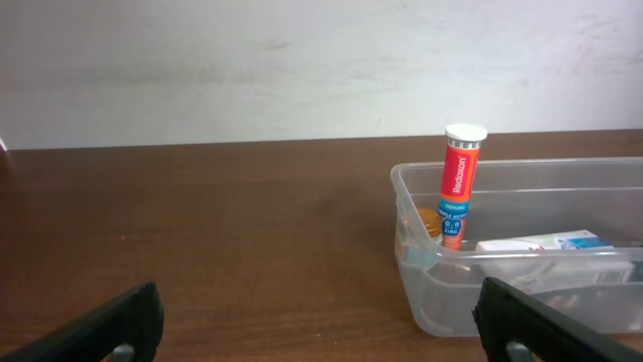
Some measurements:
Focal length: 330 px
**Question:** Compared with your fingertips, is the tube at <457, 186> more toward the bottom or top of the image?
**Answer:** Top.

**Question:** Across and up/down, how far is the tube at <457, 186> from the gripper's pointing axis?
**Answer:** 0.125 m right / 0.064 m down.

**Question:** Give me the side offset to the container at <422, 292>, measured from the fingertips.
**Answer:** 0.078 m right.

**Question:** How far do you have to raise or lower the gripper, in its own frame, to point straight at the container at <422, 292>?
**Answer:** 0.116 m down.

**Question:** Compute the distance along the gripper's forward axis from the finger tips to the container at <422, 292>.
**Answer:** 0.119 m.

